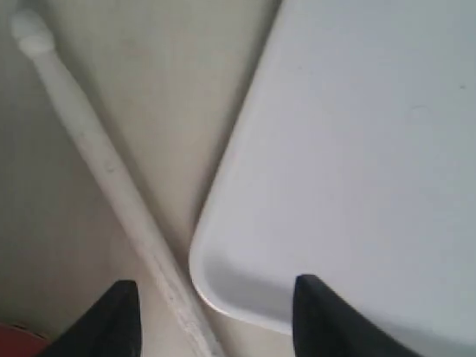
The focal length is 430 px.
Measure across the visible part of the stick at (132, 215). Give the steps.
Real size: about 1.4 cm
Edges: (120, 223), (146, 208)
Apparent size = sqrt((146 - 120)^2 + (223 - 208)^2) = 30 px
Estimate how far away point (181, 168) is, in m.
0.195
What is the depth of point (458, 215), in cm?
22.5
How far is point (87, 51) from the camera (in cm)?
17.9
